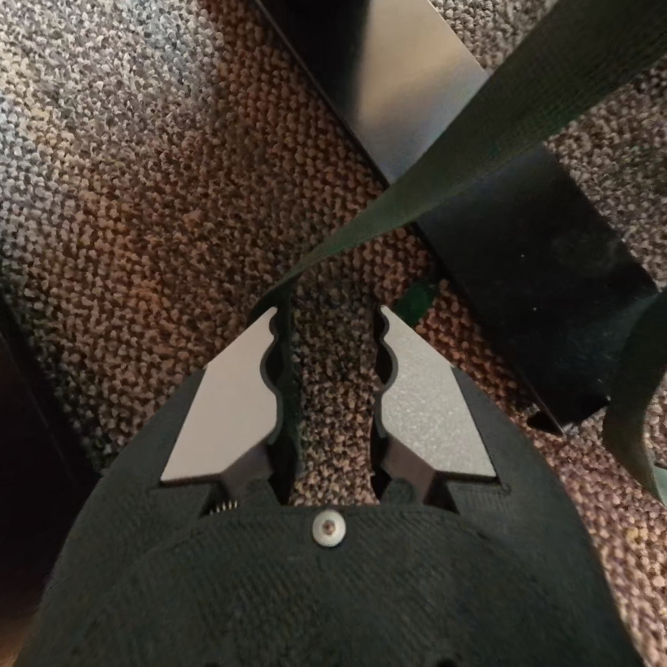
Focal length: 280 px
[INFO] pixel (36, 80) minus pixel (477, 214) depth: 4 cm
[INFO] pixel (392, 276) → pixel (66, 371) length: 19 cm
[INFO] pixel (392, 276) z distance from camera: 16 cm
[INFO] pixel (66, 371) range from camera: 15 cm
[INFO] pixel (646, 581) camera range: 14 cm
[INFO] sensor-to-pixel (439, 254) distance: 13 cm
